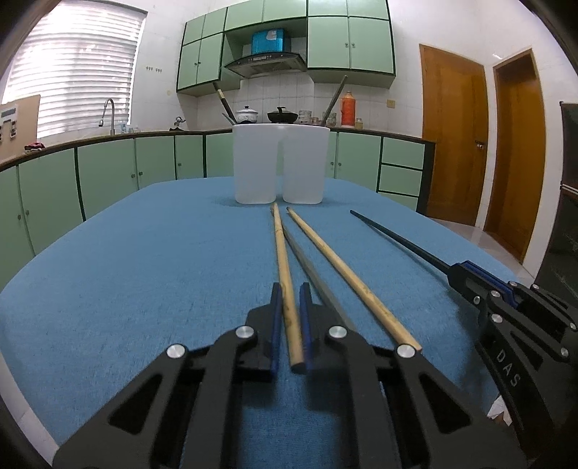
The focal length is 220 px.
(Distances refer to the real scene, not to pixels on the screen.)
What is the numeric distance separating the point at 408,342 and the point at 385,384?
33 mm

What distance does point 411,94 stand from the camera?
1.71 meters

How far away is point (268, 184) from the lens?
33.4 centimetres

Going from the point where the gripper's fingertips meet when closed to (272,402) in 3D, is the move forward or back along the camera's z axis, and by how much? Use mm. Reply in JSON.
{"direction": "back", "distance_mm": 61}

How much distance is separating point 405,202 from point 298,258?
1813 millimetres

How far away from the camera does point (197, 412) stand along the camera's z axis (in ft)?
0.14

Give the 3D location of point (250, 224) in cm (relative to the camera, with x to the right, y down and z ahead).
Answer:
(-4.6, -1.5, 25.1)

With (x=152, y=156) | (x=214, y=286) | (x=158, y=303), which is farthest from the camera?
(x=152, y=156)

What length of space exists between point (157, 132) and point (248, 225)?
1703 millimetres

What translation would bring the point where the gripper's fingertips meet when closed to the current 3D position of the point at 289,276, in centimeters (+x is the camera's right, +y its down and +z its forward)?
(0.0, -0.8, 2.0)

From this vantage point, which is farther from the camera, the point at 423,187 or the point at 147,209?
the point at 423,187

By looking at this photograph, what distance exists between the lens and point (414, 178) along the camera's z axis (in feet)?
5.18

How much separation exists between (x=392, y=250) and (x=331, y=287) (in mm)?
92

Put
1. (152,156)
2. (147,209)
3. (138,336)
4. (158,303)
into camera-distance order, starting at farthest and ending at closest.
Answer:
(152,156) > (147,209) > (158,303) > (138,336)

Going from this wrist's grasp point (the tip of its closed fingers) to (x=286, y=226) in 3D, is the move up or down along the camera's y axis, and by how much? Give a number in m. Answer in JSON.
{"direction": "up", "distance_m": 0.047}

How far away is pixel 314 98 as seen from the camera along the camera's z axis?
2.03 meters

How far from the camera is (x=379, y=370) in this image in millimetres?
64

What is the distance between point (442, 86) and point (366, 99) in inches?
36.95

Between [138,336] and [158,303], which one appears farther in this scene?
[158,303]

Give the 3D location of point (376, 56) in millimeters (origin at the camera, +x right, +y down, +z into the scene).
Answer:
(740, -1566, 1328)

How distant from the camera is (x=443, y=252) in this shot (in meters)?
0.20

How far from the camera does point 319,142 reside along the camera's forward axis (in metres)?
0.31

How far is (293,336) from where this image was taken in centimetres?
10.1

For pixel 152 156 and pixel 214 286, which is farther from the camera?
pixel 152 156

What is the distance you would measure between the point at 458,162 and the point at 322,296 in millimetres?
2642

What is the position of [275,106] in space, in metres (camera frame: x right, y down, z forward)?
(-0.167, -1.457, 2.173)

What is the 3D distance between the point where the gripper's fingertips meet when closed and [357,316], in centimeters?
4.2
